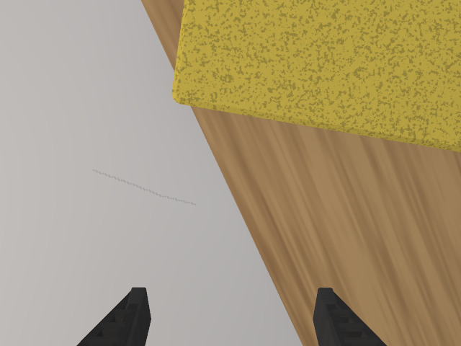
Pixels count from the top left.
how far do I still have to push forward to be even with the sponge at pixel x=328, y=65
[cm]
2.9 cm forward.
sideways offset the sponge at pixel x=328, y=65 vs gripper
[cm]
From here, 3.2 cm right.
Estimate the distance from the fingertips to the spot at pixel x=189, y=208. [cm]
4.3 cm, roughly.
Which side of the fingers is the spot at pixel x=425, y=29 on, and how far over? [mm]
Around 64 mm right.
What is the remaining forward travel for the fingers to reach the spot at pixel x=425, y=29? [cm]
About 3.3 cm, forward only.
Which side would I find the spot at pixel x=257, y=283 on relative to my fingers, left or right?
Right, no doubt.
